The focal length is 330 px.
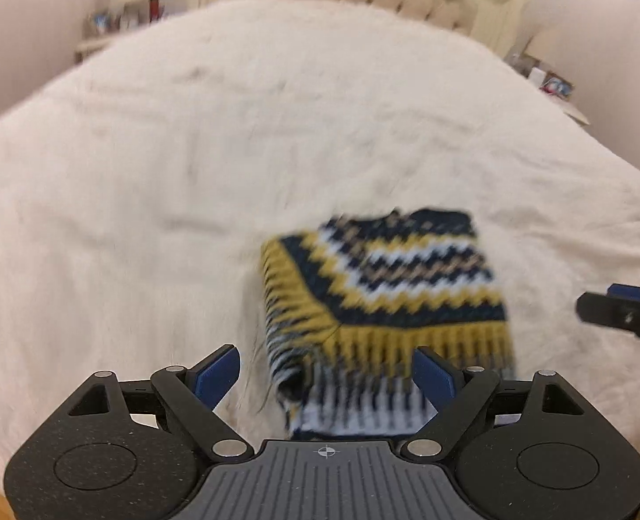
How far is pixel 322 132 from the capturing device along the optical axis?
1.567 feet

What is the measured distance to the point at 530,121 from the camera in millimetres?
690

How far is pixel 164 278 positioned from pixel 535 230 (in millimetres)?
472

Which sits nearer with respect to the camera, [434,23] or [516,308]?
[516,308]

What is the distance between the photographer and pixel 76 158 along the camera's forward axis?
1.254ft

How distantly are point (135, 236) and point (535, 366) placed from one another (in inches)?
16.96

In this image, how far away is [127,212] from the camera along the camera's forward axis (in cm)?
33.2

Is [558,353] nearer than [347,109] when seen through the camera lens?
Yes

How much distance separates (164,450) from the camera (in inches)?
2.17

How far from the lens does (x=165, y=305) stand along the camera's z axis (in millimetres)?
270

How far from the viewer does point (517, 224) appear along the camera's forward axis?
1.307 feet

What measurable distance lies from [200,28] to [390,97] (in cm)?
60.2

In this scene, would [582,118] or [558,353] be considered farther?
[582,118]

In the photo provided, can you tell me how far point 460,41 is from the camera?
1116 millimetres

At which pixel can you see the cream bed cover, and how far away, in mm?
(152,180), 367 mm

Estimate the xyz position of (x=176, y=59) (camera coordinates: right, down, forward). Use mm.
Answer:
(-335, -476, 618)

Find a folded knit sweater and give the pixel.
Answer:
(387, 289)

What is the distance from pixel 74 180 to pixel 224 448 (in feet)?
1.512

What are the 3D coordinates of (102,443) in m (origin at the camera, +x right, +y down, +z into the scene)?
(-0.049, 0.040, 0.053)
